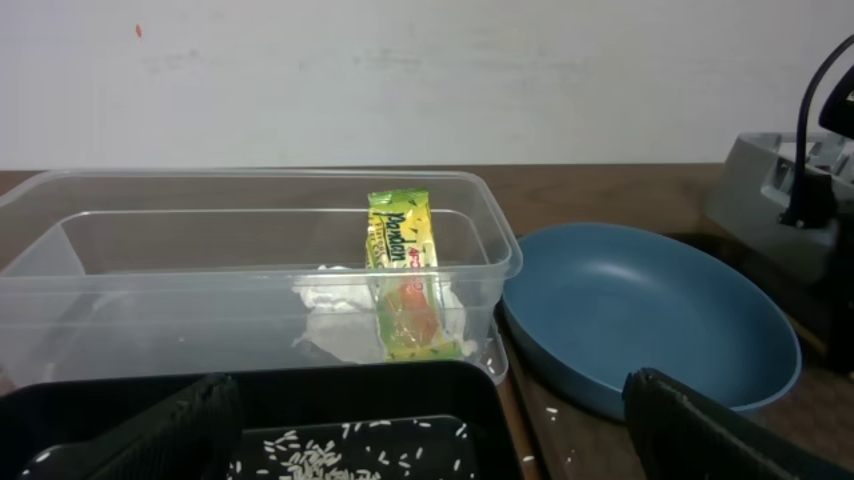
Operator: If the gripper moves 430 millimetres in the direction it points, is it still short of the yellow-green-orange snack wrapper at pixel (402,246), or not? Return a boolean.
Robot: false
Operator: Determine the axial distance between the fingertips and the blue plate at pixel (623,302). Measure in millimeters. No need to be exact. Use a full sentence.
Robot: The remaining forward travel before the fingers are even with the blue plate at pixel (623,302) is 242 millimetres.
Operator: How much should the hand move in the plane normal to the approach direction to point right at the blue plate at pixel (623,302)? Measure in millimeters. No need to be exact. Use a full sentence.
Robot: It's 168 millimetres right and 140 millimetres down in the gripper's frame.
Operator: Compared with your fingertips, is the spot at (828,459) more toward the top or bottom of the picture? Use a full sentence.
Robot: The spot at (828,459) is closer to the bottom edge than the fingertips.
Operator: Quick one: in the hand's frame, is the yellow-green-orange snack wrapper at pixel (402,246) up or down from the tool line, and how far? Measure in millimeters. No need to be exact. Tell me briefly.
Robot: It's 70 millimetres down.
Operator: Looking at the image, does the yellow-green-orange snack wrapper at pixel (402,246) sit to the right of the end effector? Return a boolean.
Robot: false
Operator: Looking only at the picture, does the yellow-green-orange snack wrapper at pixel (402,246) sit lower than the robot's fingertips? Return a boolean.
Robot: False.
